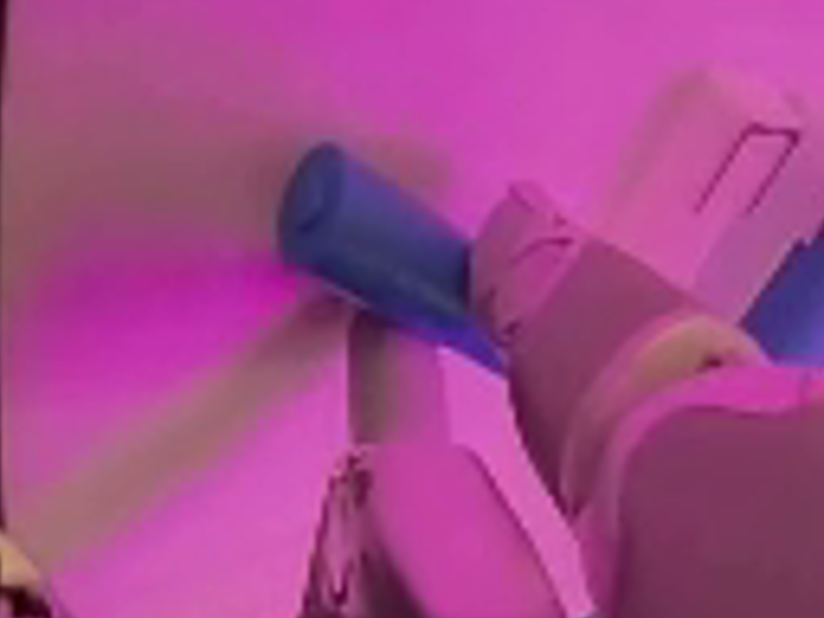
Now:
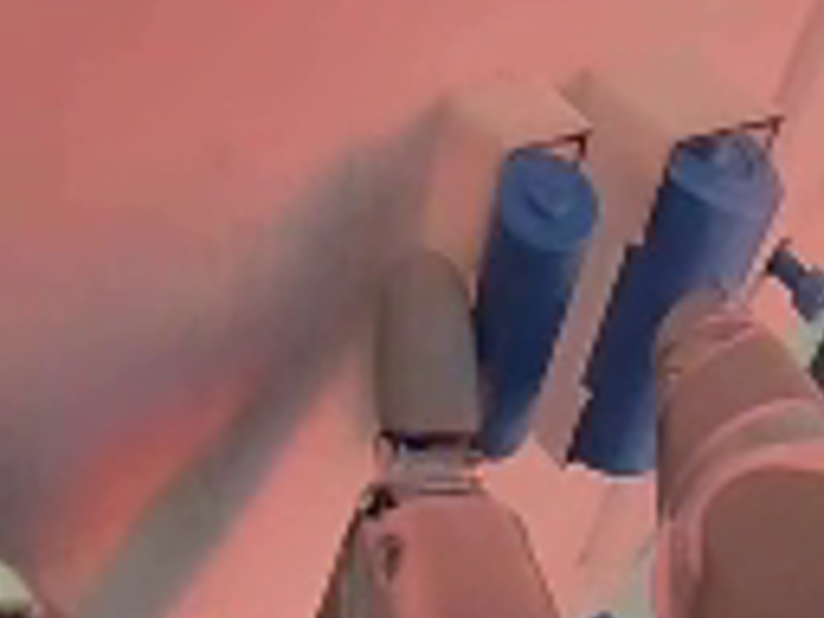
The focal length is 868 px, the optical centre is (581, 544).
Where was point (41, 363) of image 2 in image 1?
[365, 131]
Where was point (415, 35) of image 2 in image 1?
[701, 1]
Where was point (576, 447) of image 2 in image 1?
hidden
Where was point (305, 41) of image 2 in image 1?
out of view
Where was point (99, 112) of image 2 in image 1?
out of view
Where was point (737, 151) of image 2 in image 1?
out of view
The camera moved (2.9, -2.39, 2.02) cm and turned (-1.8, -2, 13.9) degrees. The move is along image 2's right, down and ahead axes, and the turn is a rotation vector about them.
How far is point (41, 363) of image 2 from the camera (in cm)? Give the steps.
Match in image 1: (365, 131)
Lens distortion: too large to triangulate
Depth ≈ 9.3 cm
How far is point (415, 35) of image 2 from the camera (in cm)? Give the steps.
Match in image 1: (701, 1)
Lens distortion: too large to triangulate
Depth ≈ 11.1 cm
